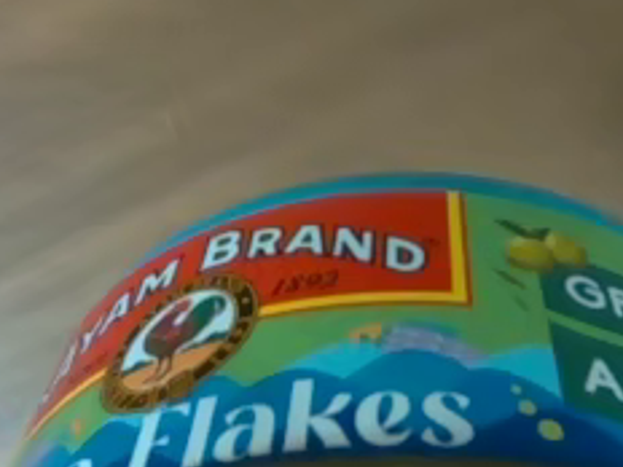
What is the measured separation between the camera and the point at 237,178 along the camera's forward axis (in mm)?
288

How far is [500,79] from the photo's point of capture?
288 millimetres

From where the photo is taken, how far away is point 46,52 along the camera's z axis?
0.953 ft

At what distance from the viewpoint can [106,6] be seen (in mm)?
291

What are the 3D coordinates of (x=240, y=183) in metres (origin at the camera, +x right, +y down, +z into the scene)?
(-0.022, -0.016, 0.288)

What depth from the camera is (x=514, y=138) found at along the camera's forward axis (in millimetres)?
287

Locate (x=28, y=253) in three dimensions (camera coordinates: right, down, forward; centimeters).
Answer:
(-8.8, 0.6, 28.8)

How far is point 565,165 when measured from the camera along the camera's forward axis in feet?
0.938

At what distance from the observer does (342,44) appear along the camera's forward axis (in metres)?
0.289

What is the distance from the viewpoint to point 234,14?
0.952 feet

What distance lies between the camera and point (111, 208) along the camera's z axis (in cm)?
28.8
